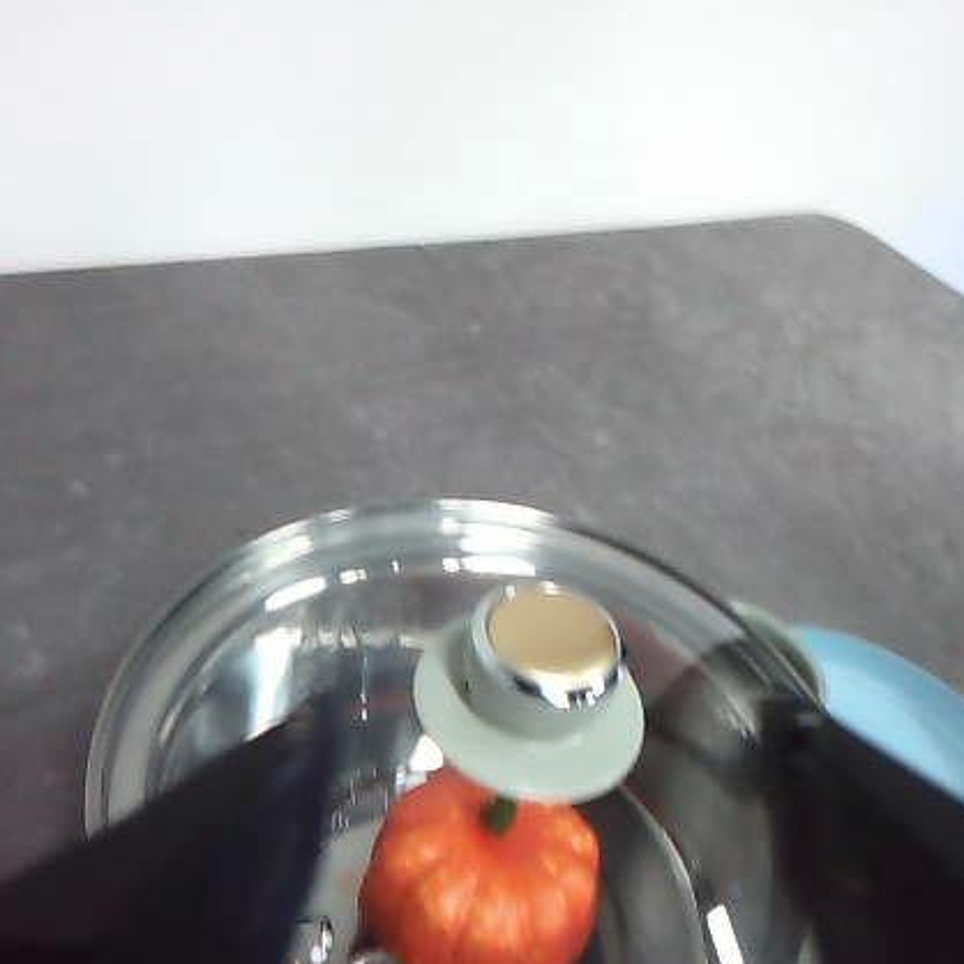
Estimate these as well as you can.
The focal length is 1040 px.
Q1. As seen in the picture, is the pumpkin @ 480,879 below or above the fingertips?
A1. Below.

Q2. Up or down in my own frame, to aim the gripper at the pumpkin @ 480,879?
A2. down

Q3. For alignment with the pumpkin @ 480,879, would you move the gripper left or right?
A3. left

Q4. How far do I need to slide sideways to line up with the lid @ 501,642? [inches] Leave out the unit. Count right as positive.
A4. -0.6

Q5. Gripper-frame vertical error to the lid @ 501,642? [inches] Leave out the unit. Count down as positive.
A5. 2.5

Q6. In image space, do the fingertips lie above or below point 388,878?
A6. Above.

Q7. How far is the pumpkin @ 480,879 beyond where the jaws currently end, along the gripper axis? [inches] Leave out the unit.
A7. 6.0

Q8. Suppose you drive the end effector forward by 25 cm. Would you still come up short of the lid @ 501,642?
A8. No.

